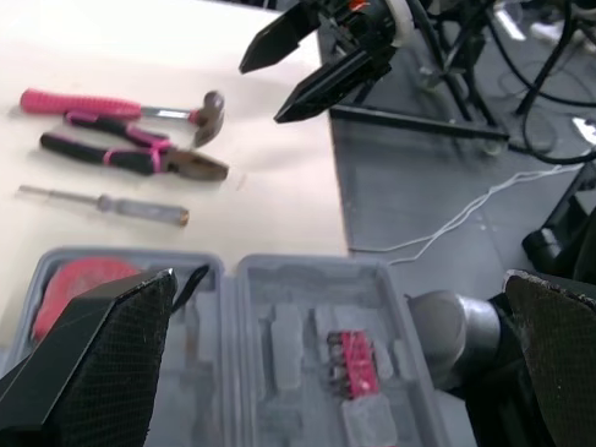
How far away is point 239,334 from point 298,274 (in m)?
0.07

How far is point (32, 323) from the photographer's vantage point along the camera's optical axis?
11.06 inches

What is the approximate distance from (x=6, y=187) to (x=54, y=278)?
12.2cm

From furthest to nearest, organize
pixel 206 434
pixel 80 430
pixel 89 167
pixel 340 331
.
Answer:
pixel 89 167 > pixel 340 331 > pixel 206 434 > pixel 80 430

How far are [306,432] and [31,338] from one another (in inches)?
6.66

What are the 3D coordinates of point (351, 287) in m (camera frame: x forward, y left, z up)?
(0.355, -0.040, -0.047)

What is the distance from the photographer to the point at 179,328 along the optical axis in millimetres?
305

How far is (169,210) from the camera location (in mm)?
376

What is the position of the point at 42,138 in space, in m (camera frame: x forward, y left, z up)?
(0.397, 0.210, 0.069)

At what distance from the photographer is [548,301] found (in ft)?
0.27

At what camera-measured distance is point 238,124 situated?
1.606ft

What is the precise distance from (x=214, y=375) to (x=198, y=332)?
32mm

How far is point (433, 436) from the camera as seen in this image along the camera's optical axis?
0.28 meters

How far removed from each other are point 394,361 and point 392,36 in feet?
0.72

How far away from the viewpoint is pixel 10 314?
0.29 metres

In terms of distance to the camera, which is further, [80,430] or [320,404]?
[320,404]

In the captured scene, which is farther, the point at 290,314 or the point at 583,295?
the point at 290,314

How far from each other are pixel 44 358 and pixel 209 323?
0.24 m

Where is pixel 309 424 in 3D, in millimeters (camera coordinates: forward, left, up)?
(275, -6, -118)

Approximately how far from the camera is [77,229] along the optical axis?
354mm

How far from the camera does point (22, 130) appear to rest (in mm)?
423

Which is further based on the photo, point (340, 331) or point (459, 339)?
point (459, 339)

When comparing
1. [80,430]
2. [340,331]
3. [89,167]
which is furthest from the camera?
[89,167]
